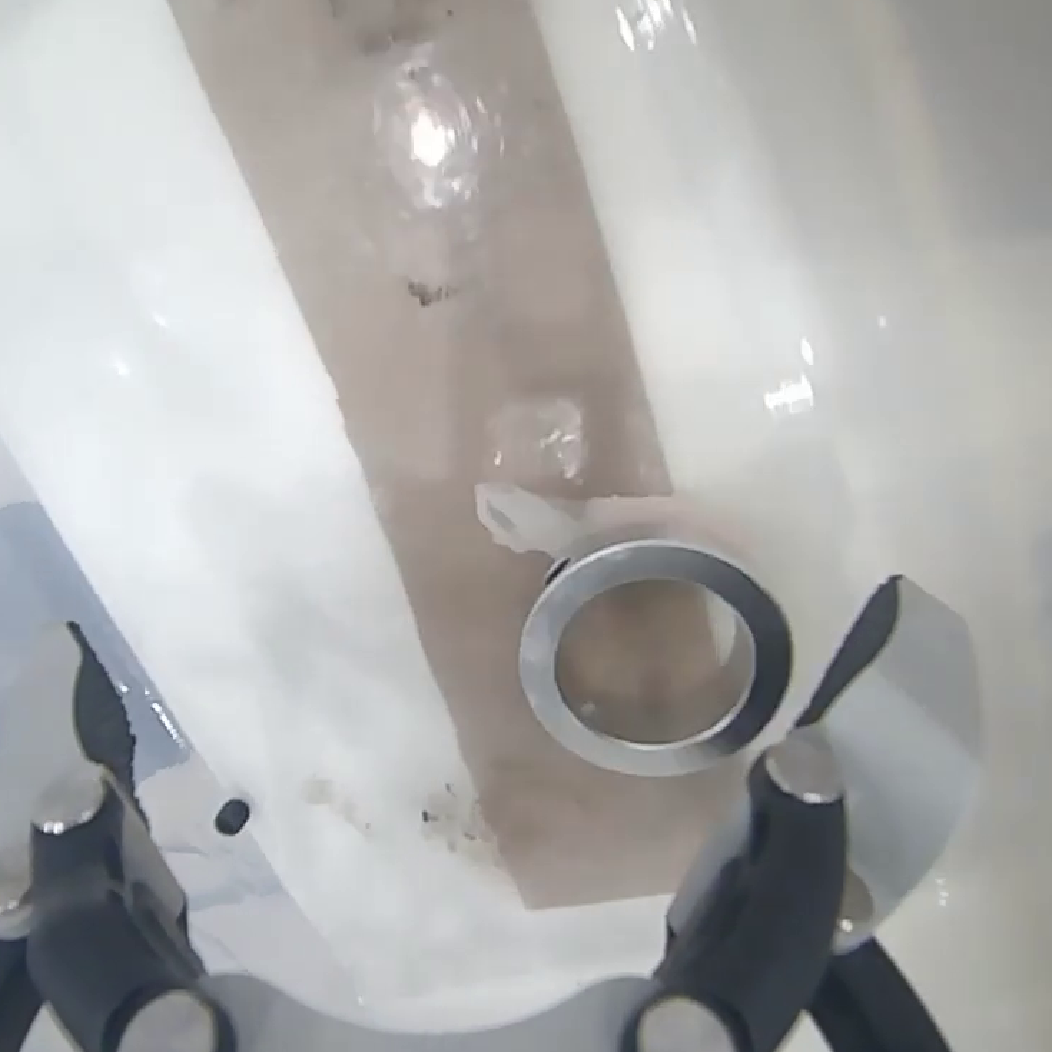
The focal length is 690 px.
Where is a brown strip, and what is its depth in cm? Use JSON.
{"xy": [362, 42], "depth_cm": 11.3}
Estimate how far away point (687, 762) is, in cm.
14.0
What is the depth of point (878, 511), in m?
0.126
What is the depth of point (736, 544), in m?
0.133
